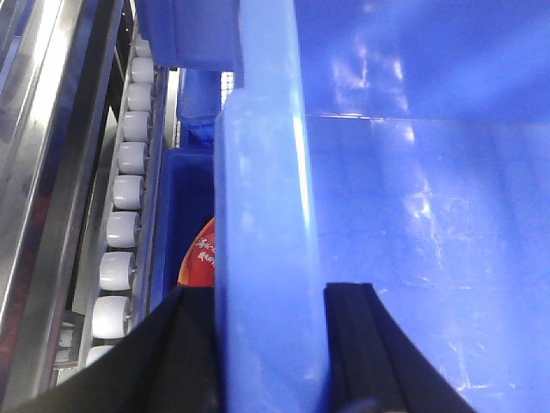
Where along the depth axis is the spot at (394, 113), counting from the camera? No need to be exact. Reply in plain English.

Along the camera's viewing axis, the spot at (394, 113) is 31 centimetres out.

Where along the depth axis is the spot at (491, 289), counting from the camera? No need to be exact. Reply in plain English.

Along the camera's viewing axis, the spot at (491, 289) is 28 centimetres out.

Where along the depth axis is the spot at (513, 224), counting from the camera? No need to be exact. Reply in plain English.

Along the camera's viewing axis, the spot at (513, 224) is 30 centimetres out.

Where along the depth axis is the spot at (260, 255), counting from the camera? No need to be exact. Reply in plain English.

Along the camera's viewing axis, the spot at (260, 255) is 9 centimetres out.

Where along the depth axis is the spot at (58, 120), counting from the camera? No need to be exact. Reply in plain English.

Along the camera's viewing axis, the spot at (58, 120) is 38 centimetres out.

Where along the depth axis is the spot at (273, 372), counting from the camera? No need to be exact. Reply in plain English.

Along the camera's viewing axis, the spot at (273, 372) is 8 centimetres out.

